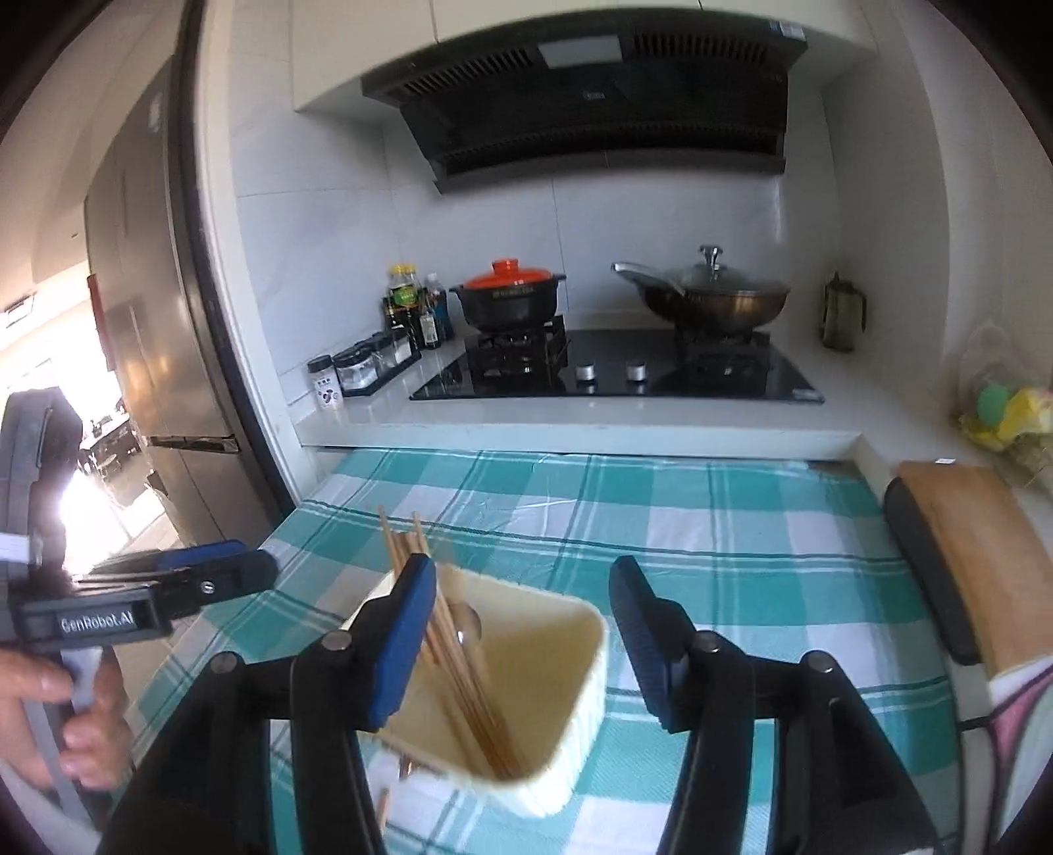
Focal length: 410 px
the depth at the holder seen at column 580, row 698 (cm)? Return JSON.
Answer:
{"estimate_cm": 17.7}
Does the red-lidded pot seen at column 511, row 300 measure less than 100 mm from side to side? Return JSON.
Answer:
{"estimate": false}
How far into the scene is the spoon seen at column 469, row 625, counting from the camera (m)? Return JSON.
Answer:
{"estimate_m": 0.274}
